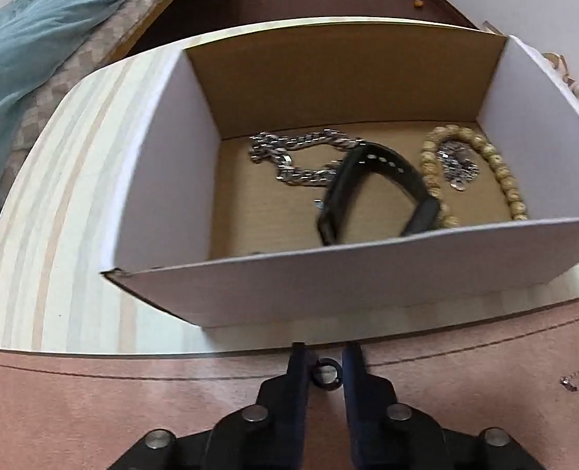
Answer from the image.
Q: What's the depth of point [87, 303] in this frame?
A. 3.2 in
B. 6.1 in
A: B.
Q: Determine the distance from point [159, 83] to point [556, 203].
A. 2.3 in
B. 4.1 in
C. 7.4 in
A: C.
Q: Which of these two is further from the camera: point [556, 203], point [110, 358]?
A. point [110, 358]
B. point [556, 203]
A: A.
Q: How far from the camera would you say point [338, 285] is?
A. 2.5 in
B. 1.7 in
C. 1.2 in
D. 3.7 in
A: D.
